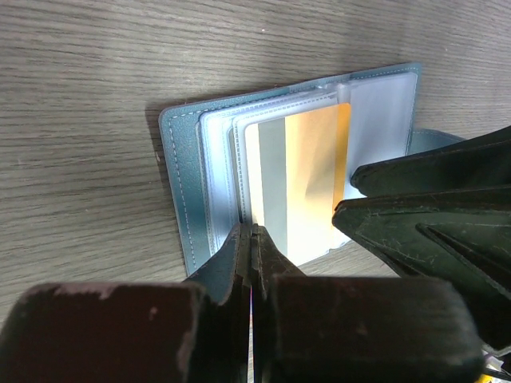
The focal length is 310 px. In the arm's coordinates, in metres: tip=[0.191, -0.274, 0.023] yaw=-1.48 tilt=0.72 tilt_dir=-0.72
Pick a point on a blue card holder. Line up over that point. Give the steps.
Blue card holder: at (180, 123)
Going straight down, the gripper lands at: (237, 221)
Gap right in the image ≈ -0.027 m
Gap up in the image ≈ 0.053 m
Image right, in the arm's axes = (cos(yaw), sin(yaw)) = (cos(-1.48), sin(-1.48)) = (0.091, -0.996)
Image up, in the arm's axes = (-sin(yaw), cos(yaw)) = (0.996, 0.091)
Move = gap right × image right + gap up × image up = -0.027 × (0.091, -0.996) + 0.053 × (0.996, 0.091) = (0.050, 0.032) m
Goal = tip + move = (0.191, -0.274) + (0.050, 0.032) = (0.241, -0.242) m
Length of the move = √(0.050² + 0.032²) = 0.059 m
Lined up to begin with (within 0.02 m)? 0.059 ≥ 0.02, so no
